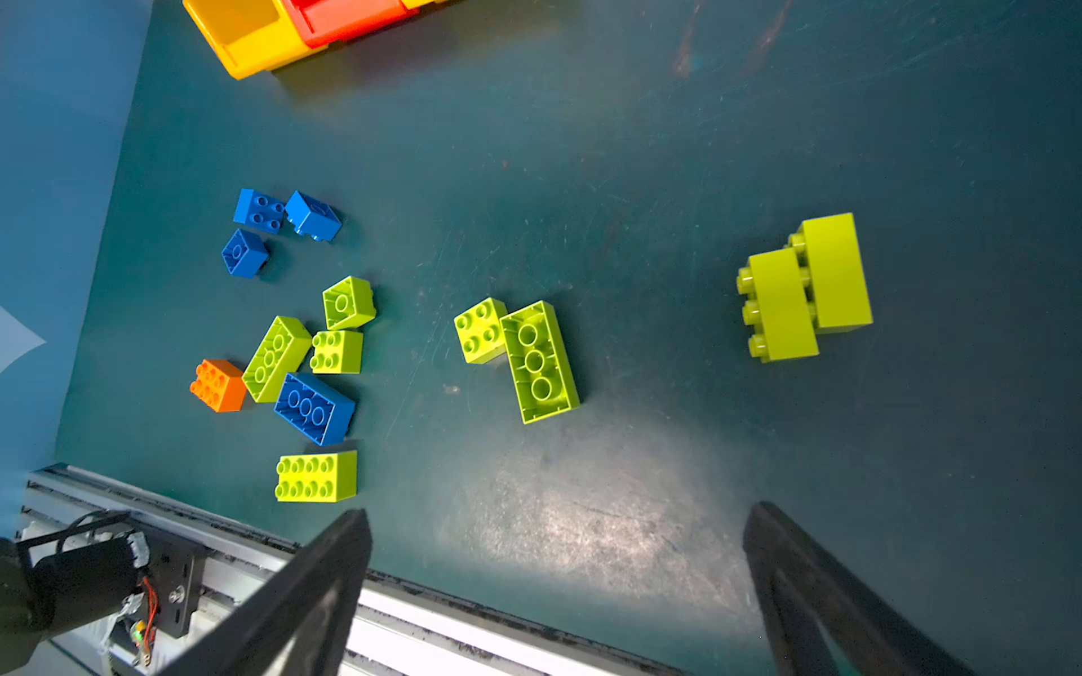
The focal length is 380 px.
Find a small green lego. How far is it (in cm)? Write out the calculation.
Pixel: (546, 390)
Opposite edges: (511, 368), (565, 353)
Size in pixels = sqrt((565 - 511)^2 + (368 - 353)^2) = 56 px
True size ≈ 3.5 cm
Depth = focal length * true size / size in pixels = 380 * 3.5 / 56 = 23.8 cm
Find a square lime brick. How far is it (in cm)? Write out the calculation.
Pixel: (336, 357)
Opposite edges: (315, 351), (361, 352)
Size in pixels = sqrt((361 - 315)^2 + (352 - 351)^2) = 46 px
True size ≈ 3.6 cm
Depth = focal length * true size / size in pixels = 380 * 3.6 / 46 = 29.7 cm
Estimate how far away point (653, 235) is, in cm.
23.5
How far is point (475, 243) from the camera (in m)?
0.284
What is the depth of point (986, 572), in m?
0.161
